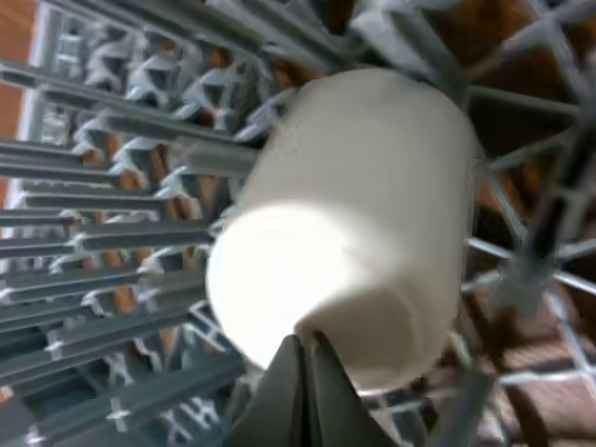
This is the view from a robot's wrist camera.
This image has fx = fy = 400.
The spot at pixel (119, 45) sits 27.3 cm from the camera.
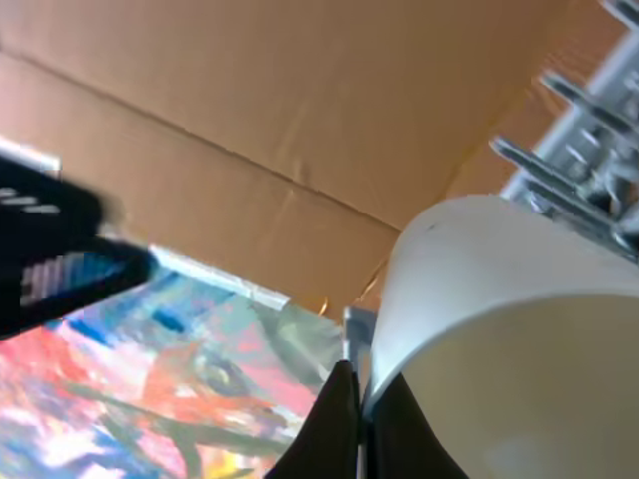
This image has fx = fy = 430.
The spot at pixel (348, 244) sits 65.5 cm from the camera.
